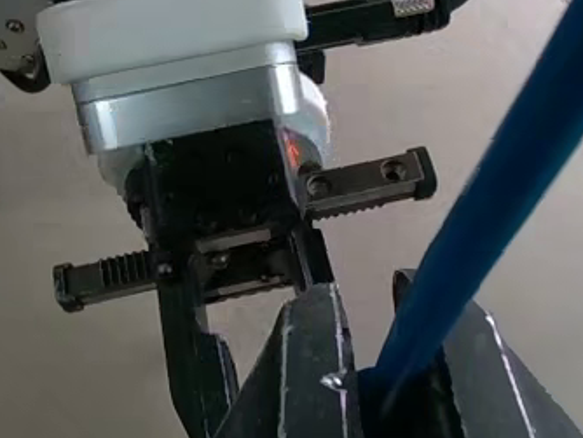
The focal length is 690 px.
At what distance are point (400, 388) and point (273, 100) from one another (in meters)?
0.095

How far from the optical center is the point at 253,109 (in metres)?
0.157

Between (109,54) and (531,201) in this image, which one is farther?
(109,54)

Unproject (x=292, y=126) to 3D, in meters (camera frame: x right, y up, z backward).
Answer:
(0.000, 0.023, -0.170)

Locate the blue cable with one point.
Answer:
[575, 82]

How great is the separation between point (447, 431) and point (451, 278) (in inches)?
0.58

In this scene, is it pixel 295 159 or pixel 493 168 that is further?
pixel 295 159

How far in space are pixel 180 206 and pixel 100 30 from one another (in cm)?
4.3

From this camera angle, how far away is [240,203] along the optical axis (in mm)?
165

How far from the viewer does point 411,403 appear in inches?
2.95

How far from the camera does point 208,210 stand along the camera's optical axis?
0.164m

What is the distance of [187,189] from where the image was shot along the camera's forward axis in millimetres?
162

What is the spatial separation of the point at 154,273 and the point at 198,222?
0.017 metres

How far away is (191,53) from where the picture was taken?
14.8 centimetres

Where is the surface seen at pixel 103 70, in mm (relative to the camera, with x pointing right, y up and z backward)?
(-40, 31, -147)

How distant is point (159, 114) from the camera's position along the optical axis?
154 millimetres

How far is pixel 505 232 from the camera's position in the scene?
61mm

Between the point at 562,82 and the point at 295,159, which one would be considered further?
the point at 295,159
